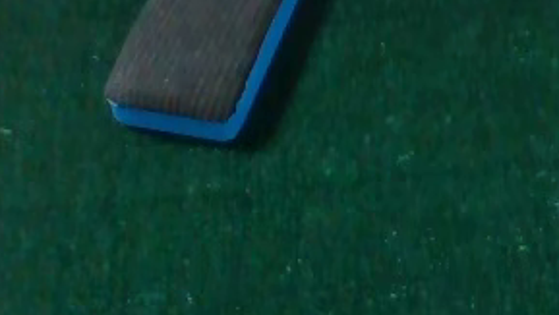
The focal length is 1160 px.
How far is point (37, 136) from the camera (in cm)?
48.7
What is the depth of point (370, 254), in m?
0.444
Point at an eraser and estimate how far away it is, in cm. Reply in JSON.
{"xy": [207, 29], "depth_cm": 48.4}
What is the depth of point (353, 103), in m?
0.493
